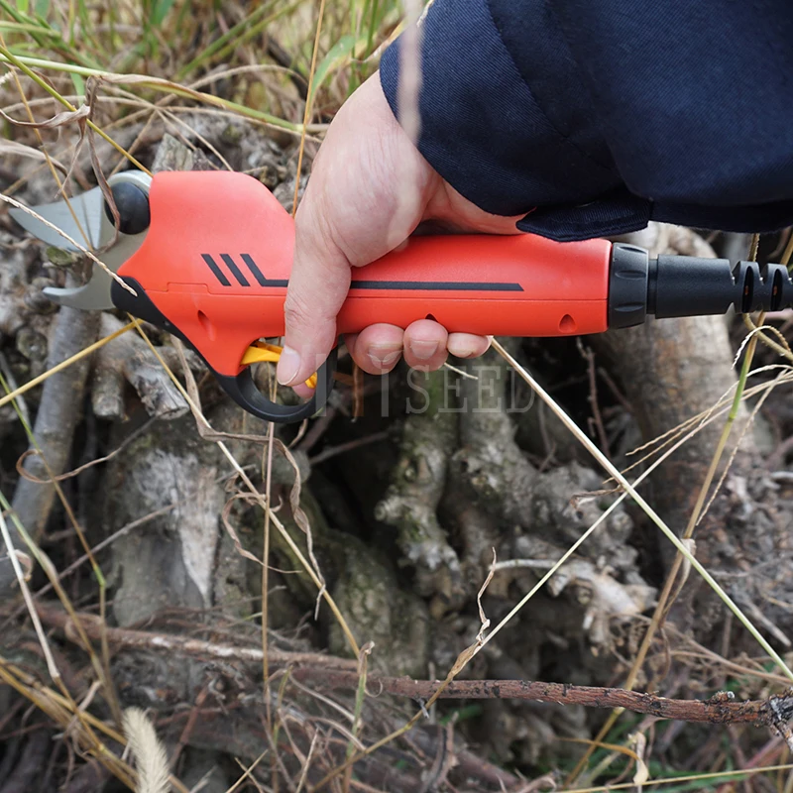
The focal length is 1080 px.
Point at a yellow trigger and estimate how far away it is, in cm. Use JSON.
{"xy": [269, 357], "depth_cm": 48.1}
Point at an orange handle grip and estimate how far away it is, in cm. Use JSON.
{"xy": [423, 279], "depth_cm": 44.3}
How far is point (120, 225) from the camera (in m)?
0.460
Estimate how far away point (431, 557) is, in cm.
59.4
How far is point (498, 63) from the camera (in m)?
0.408
